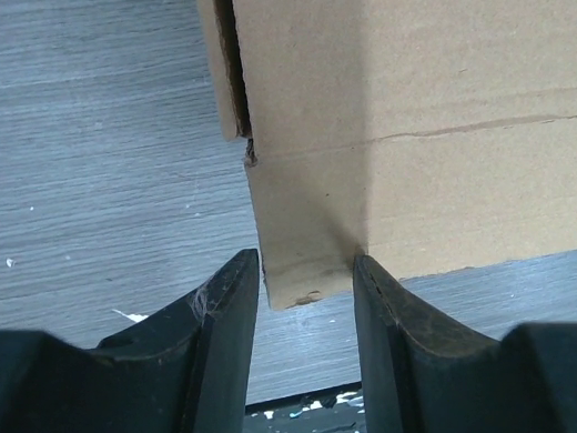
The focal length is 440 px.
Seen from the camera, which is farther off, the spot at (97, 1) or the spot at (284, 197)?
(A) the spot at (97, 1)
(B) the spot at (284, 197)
A
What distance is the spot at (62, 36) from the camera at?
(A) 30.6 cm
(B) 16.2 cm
B
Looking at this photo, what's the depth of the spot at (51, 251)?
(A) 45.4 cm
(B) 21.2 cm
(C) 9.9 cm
B
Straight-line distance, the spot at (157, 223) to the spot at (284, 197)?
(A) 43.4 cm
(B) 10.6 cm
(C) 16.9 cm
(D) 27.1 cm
B
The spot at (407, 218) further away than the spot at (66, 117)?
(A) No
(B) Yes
A
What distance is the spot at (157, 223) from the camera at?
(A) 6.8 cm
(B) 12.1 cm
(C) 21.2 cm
C
